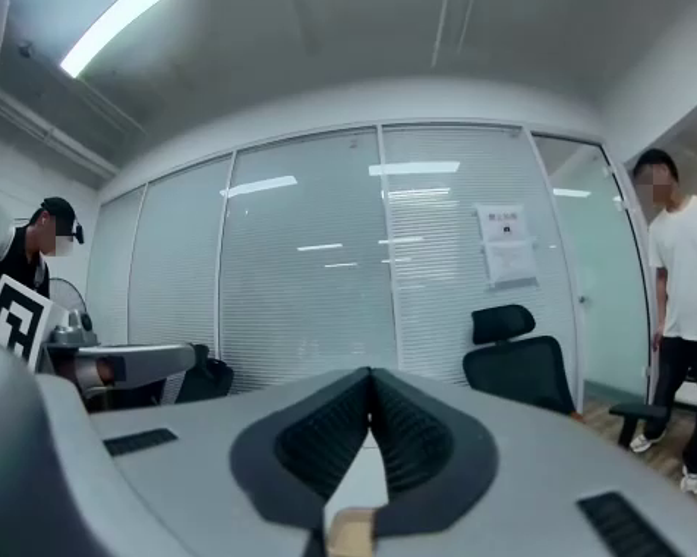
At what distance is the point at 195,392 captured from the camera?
3.466 ft

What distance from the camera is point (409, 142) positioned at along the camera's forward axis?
125.6 centimetres

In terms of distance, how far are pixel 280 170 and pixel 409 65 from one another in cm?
144.6

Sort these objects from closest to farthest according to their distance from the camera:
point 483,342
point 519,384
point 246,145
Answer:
point 519,384, point 483,342, point 246,145

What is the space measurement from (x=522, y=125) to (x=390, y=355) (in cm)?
186.5

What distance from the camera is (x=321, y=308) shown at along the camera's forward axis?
1208 mm

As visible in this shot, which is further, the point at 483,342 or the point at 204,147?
the point at 204,147

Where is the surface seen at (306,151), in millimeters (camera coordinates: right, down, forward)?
(-301, -856, 1363)

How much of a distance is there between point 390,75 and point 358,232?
1.420m

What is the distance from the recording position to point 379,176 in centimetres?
125.1

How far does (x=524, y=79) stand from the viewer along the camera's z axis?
116.0 centimetres

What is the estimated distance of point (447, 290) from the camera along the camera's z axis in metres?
1.107

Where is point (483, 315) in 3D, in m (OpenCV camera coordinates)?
(0.658, 0.194, 0.962)

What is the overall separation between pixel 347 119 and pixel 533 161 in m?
1.369

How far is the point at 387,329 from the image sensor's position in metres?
1.136

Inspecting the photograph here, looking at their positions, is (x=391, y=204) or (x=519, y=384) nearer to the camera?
(x=519, y=384)

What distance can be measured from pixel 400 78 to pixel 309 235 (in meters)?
1.491

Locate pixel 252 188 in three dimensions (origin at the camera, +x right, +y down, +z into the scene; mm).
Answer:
(-666, -601, 1391)

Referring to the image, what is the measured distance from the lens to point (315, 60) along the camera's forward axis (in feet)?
4.841

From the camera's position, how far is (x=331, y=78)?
4.703ft

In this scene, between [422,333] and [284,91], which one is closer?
[422,333]

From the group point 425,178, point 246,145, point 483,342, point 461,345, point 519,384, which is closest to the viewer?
point 519,384

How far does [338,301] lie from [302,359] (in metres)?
0.383
